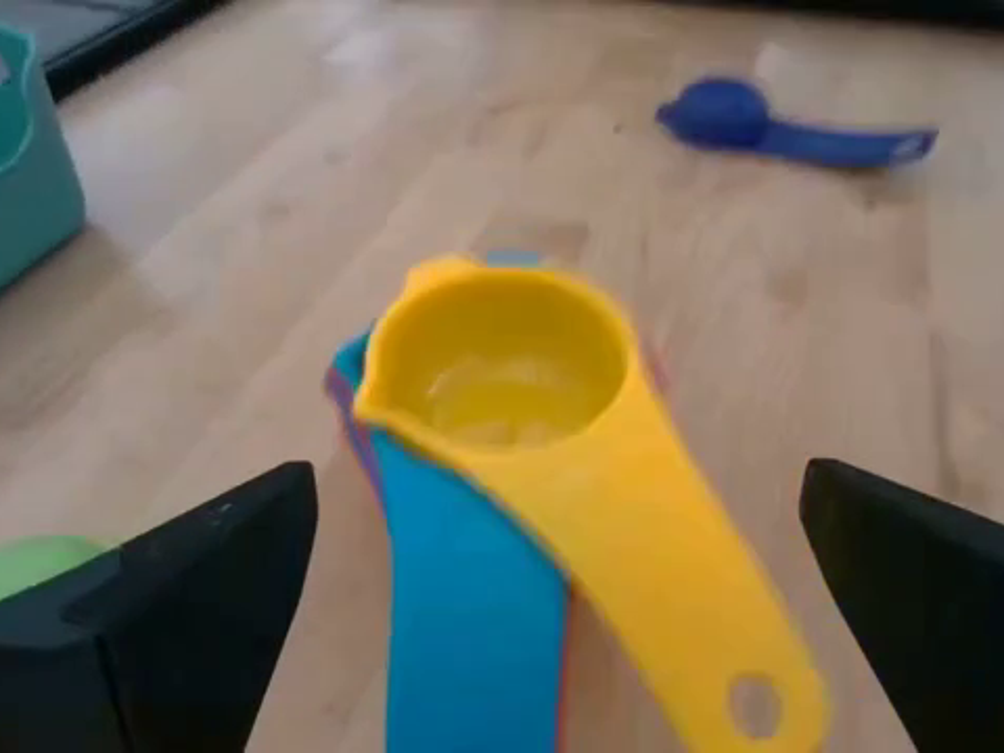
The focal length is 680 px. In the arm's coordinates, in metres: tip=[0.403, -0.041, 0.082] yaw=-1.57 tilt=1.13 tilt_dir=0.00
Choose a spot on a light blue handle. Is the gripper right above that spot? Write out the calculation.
Light blue handle: pixel (469, 607)
Spot straight below the gripper: (545, 588)
Gap right in the picture ≈ -0.014 m
Gap up in the picture ≈ -0.003 m
Picture right, in the arm's axes = (cos(yaw), sin(yaw)) = (cos(-1.57), sin(-1.57)) = (0.001, -1.000)
Picture up, in the arm's axes = (-sin(yaw), cos(yaw)) = (1.000, 0.001)
Move = gap right × picture right + gap up × picture up = -0.014 × (0.001, -1.000) + (-0.003) × (1.000, 0.001) = (-0.003, 0.014) m
New position = tip + move = (0.403, -0.041) + (-0.003, 0.014) = (0.400, -0.027) m
Distance to move = √((-0.003)² + 0.014²) = 0.014 m
Lined up (within 0.02 m)? 0.014 < 0.02, so yes
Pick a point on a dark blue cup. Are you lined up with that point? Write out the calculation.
Dark blue cup: pixel (737, 116)
Spot straight below the gripper: (545, 588)
Gap right in the picture ≈ 0.110 m
Gap up in the picture ≈ 0.266 m
Picture right, in the arm's axes = (cos(yaw), sin(yaw)) = (cos(-1.57), sin(-1.57)) = (0.001, -1.000)
Picture up, in the arm's axes = (-sin(yaw), cos(yaw)) = (1.000, 0.001)
Move = gap right × picture right + gap up × picture up = 0.110 × (0.001, -1.000) + 0.266 × (1.000, 0.001) = (0.266, -0.110) m
New position = tip + move = (0.403, -0.041) + (0.266, -0.110) = (0.669, -0.151) m
Distance to move = √(0.266² + (-0.110)²) = 0.288 m
Lined up (within 0.02 m)? 0.288 ≥ 0.02, so no
